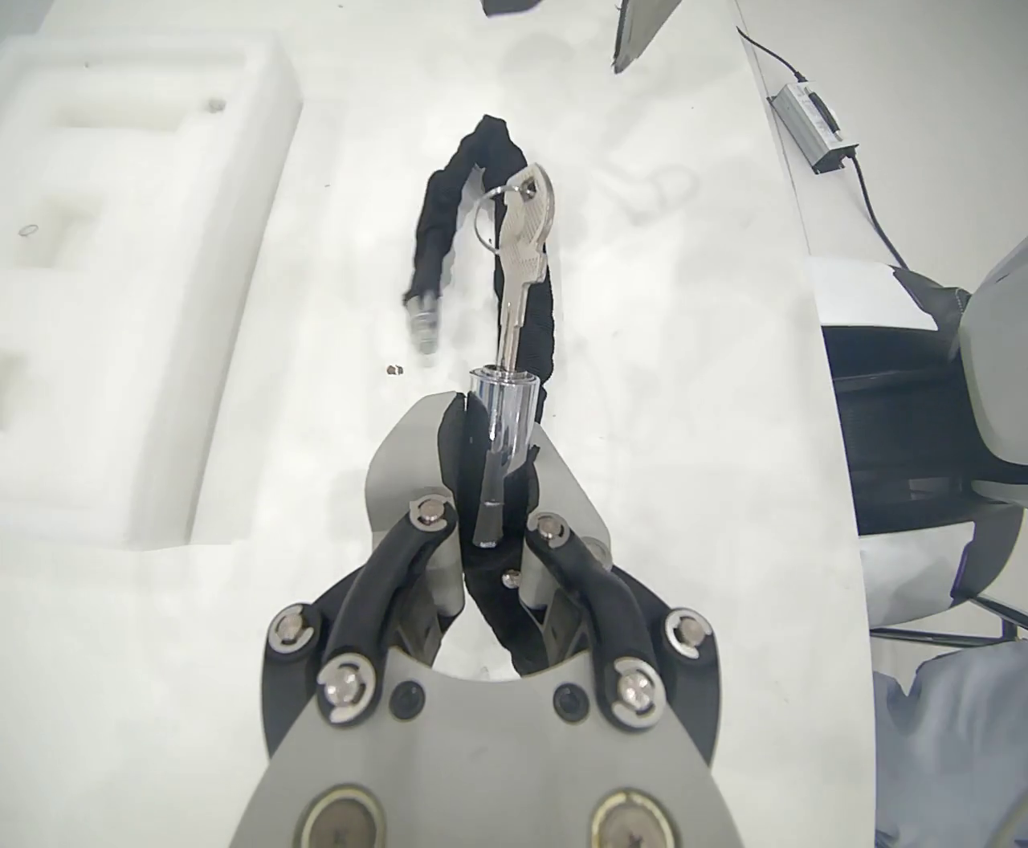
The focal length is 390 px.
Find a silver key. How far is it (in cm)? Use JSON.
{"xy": [526, 225], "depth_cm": 10.1}
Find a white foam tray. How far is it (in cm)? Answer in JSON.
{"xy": [144, 154], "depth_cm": 20.2}
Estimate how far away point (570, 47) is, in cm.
28.2
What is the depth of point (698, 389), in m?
0.240
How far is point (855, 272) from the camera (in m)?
0.602
